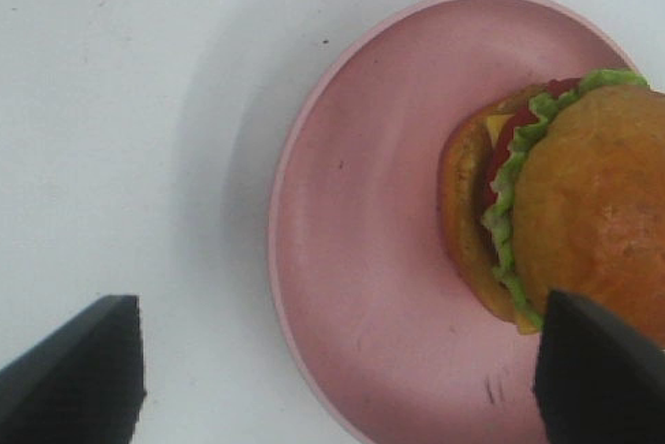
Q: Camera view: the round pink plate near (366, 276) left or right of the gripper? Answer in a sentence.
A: Aligning the TCP with the round pink plate near (366, 276) requires a shift to the right.
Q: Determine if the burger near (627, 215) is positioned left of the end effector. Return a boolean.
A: False
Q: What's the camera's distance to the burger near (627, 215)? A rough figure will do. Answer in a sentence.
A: The picture puts the burger near (627, 215) at a depth of 23 cm.
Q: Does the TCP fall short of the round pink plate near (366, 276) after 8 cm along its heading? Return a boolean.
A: True
